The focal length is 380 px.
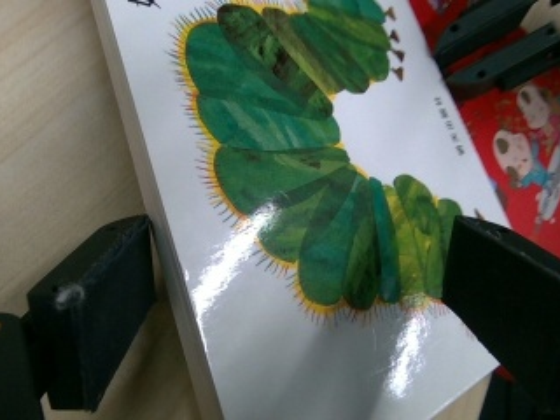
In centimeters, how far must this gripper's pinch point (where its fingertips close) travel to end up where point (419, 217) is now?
3.8

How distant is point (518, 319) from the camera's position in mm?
71

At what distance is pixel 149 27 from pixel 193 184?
0.042 metres

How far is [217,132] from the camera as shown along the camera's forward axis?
94 millimetres

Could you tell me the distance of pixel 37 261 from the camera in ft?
0.339

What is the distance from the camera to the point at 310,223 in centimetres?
9.9

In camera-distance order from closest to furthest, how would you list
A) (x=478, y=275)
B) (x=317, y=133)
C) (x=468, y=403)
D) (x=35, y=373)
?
(x=35, y=373) → (x=478, y=275) → (x=317, y=133) → (x=468, y=403)

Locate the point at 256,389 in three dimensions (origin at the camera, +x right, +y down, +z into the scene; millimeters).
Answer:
(-5, 39, 81)

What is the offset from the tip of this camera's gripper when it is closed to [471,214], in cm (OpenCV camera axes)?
(6.1, -0.6, 2.1)

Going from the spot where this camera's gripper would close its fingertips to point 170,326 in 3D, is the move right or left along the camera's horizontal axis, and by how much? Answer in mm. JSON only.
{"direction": "left", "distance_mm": 38}

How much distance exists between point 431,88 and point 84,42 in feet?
0.425

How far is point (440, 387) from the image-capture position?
0.104m

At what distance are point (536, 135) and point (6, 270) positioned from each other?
23.4 centimetres

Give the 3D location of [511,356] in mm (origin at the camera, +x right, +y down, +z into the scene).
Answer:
(43, 27, 72)

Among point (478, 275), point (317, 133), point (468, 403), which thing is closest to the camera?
point (478, 275)

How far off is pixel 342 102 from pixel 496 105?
116mm

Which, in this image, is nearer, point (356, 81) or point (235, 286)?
point (235, 286)

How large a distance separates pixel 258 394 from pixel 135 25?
9.2 centimetres

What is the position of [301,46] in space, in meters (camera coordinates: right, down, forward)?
(0.007, -0.050, 0.116)

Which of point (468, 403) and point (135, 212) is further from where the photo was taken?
point (468, 403)

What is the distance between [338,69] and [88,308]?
10.0 centimetres

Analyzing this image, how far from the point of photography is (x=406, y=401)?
0.099m

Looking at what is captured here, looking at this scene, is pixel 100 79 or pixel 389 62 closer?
pixel 100 79

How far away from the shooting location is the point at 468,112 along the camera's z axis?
0.180 metres

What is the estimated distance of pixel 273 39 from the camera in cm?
11.0

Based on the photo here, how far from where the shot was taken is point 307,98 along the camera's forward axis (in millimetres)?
110

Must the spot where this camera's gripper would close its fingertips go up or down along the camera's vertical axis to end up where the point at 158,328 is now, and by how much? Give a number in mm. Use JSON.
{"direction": "down", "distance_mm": 28}
